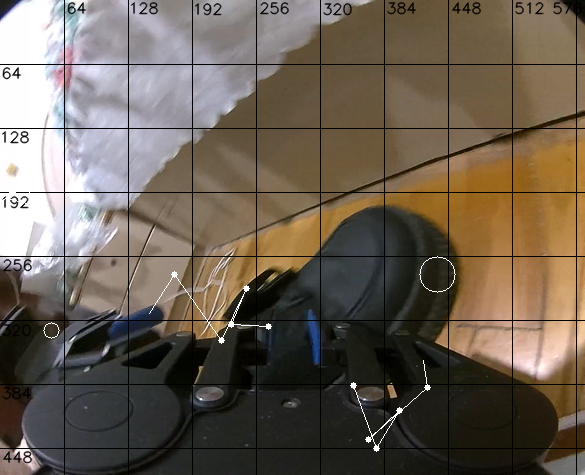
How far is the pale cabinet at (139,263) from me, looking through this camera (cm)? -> Approx. 79.0 cm.
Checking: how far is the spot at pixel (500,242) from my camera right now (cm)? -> Approx. 16.7 cm.
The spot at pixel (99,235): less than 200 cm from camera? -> Yes.
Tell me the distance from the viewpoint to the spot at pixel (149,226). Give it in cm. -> Approx. 81.7 cm.
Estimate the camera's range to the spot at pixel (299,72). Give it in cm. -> Approx. 21.1 cm.
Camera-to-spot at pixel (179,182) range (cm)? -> Approx. 50.4 cm.
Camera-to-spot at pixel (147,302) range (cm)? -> Approx. 79.6 cm.
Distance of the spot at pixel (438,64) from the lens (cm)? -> Approx. 15.3 cm.
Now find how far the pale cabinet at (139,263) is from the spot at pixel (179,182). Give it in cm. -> Approx. 43.0 cm.
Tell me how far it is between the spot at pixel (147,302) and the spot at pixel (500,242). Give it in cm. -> Approx. 90.9 cm.
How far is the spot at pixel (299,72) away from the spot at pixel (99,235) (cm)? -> Approx. 77.8 cm.
